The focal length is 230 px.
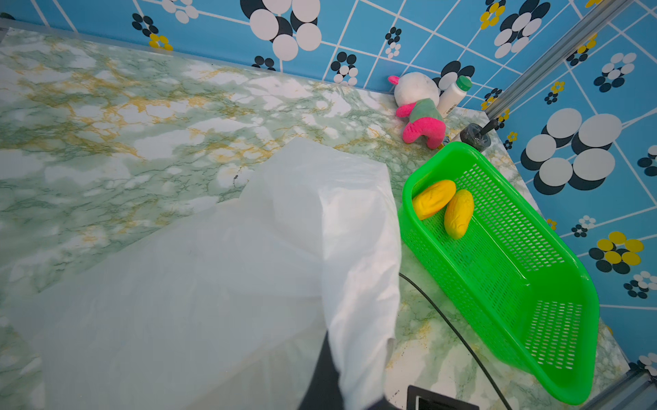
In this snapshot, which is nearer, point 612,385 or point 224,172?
point 224,172

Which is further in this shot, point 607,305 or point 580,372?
point 607,305

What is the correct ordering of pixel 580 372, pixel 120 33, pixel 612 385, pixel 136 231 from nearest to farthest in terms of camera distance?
pixel 136 231
pixel 580 372
pixel 120 33
pixel 612 385

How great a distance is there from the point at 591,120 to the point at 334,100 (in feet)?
2.19

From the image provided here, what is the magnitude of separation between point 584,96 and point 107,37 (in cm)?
108.8

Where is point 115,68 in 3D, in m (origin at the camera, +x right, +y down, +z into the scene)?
(-0.379, -0.187, 0.381)

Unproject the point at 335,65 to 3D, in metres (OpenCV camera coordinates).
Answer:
(-0.018, -0.282, 0.562)

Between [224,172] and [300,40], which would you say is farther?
[300,40]

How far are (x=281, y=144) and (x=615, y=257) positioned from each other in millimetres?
815

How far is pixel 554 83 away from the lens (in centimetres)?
66.2

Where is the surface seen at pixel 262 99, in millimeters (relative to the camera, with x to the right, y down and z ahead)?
(-161, -169, 463)

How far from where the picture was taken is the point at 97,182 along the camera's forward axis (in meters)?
0.30

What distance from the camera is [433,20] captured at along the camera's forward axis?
20.44 inches

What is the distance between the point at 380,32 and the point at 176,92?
430 millimetres

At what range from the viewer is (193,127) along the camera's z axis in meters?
0.39

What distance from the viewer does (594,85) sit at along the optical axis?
1.929ft

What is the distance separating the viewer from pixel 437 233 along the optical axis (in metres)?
0.47

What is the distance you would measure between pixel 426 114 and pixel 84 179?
1.933 ft

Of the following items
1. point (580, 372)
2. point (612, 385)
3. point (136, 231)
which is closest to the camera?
point (136, 231)

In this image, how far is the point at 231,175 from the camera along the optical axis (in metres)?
0.37

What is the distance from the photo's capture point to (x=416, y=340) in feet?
1.19

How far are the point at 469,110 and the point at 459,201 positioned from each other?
16.57 inches

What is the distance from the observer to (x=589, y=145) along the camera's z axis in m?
0.60
